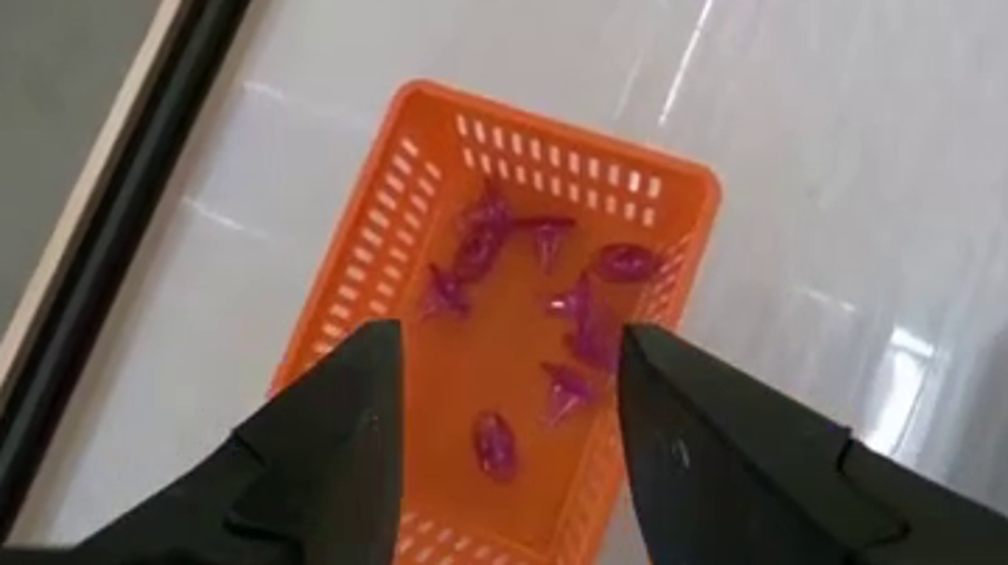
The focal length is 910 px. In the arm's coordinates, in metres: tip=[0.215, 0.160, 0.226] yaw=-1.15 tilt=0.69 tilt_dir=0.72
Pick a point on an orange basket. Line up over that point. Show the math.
Orange basket: pixel (499, 541)
Going straight down, the gripper lands at: (616, 449)
Offset right in the picture ≈ -0.041 m
Offset up in the picture ≈ -0.031 m
Picture right, in the arm's axes = (cos(yaw), sin(yaw)) = (cos(-1.15), sin(-1.15)) = (0.408, -0.913)
Picture up, in the arm's axes = (-sin(yaw), cos(yaw)) = (0.913, 0.408)
Move = offset right × picture right + offset up × picture up = -0.041 × (0.408, -0.913) + (-0.031) × (0.913, 0.408) = (-0.045, 0.025) m
New position = tip + move = (0.215, 0.160) + (-0.045, 0.025) = (0.170, 0.185) m
Length of the move = √((-0.045)² + 0.025²) = 0.051 m
Lined up before the move (within 0.02 m)? 0.051 ≥ 0.02, so no
